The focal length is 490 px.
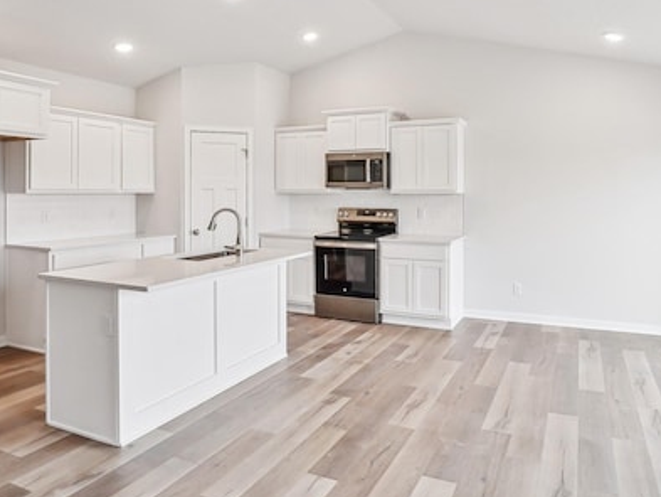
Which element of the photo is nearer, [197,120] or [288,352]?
[288,352]

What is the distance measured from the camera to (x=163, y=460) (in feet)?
9.05

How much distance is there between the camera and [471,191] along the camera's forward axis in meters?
5.20

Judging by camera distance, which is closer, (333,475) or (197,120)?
(333,475)

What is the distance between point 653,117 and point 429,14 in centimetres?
235

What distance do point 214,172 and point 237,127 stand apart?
592 mm

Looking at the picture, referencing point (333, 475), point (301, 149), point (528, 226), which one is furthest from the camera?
point (301, 149)

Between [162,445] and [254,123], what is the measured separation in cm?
378

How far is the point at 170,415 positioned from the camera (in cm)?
321

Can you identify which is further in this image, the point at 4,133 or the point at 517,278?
the point at 517,278

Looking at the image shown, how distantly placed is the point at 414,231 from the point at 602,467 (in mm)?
3400

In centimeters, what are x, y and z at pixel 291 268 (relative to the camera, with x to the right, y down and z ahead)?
(-41, 21, 575)

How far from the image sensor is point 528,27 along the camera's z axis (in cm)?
406

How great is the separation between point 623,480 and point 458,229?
10.8ft

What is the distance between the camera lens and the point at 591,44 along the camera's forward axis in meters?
4.07

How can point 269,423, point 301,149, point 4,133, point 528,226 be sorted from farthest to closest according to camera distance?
point 301,149 > point 528,226 > point 4,133 > point 269,423

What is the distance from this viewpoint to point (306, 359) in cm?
421

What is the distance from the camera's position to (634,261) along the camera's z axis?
451cm

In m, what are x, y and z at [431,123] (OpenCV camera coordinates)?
(1.07, -1.31, 5.02)

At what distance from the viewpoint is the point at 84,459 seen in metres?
2.82

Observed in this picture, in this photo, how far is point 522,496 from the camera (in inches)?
89.0

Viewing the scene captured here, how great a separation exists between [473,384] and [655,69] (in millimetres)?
3414

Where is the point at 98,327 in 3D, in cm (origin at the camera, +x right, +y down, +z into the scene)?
(-126, 42, 296)
